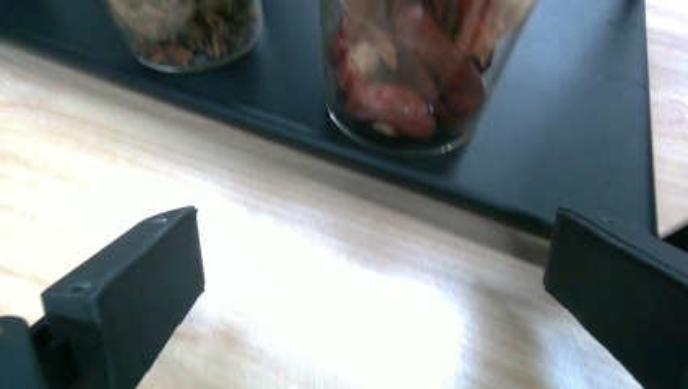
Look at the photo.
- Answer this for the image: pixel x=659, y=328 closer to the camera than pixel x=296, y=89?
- yes
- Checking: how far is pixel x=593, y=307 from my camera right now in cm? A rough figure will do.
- Its depth is about 8 centimetres.
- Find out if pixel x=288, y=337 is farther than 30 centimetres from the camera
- no
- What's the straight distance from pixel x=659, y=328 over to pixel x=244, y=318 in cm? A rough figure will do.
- Just about 10 centimetres.
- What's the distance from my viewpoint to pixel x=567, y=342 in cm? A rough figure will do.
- The camera is 10 centimetres from pixel x=567, y=342.
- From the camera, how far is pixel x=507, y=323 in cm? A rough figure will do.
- Close to 11 centimetres.
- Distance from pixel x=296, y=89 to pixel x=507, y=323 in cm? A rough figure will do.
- Around 11 centimetres.
